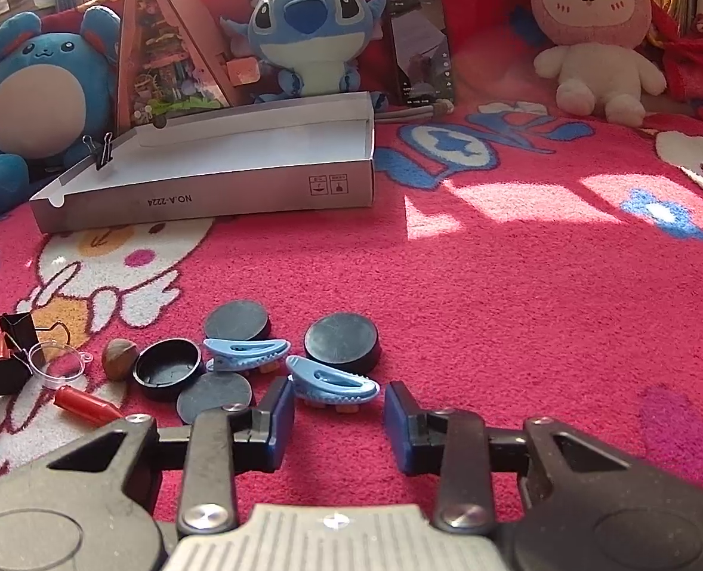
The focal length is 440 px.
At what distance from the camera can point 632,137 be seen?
1.267ft

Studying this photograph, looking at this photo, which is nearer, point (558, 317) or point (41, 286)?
point (558, 317)

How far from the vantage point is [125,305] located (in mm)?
240

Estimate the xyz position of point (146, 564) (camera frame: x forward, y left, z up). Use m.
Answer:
(0.044, 0.026, -0.035)

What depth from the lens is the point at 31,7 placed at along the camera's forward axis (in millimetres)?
440

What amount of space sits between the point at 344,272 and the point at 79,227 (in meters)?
0.242

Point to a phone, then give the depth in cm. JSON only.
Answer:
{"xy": [422, 51], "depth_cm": 51.9}

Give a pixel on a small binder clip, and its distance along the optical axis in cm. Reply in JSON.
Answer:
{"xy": [100, 150], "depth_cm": 41.6}

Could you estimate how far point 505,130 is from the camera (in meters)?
0.420

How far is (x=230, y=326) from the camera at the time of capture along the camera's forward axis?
213 millimetres

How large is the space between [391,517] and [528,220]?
0.834ft

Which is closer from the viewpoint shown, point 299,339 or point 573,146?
point 299,339

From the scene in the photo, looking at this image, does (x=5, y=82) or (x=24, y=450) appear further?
(x=5, y=82)

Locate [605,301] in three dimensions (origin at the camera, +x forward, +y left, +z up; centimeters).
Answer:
(20.4, -13.2, -0.9)

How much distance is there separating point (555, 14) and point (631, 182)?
0.283m

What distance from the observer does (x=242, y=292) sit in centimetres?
24.3

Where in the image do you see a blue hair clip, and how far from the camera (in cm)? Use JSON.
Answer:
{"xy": [335, 382], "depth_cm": 16.6}

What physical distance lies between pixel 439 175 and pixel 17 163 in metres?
0.471

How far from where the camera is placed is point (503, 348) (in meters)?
0.189

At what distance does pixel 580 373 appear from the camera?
0.557ft
